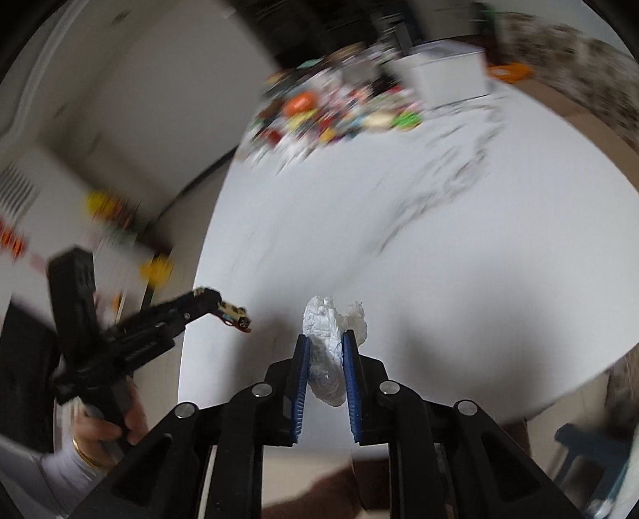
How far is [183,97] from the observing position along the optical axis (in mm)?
2413

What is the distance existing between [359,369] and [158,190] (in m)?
4.380

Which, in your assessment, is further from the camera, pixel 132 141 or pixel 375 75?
pixel 132 141

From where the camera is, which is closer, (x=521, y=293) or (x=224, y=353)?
(x=521, y=293)

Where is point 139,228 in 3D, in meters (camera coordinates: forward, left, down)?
(2.259, 1.972, -0.383)

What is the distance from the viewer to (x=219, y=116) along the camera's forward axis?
2.756 meters

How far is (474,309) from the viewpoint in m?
0.201

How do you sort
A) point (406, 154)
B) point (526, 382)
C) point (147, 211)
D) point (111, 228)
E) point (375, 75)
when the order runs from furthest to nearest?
point (147, 211) > point (111, 228) > point (375, 75) > point (406, 154) > point (526, 382)

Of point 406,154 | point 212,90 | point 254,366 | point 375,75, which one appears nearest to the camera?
point 254,366

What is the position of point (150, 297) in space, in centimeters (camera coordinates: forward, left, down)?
(230.0, 184.0, 37.2)

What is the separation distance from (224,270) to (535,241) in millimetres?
467

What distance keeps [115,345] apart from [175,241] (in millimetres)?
2989

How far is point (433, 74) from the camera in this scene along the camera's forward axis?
0.349 metres

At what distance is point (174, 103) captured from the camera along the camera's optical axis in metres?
2.439

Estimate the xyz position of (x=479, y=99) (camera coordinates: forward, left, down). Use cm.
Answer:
(36.1, -31.6, -33.4)

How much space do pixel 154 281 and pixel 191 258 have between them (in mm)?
635

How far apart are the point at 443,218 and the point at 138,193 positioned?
14.888ft

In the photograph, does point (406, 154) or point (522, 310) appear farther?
point (406, 154)

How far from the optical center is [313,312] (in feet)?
0.414

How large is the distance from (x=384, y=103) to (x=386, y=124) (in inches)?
1.78

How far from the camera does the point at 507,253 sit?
208mm

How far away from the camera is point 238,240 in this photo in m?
0.463

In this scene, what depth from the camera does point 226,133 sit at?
297.3 centimetres
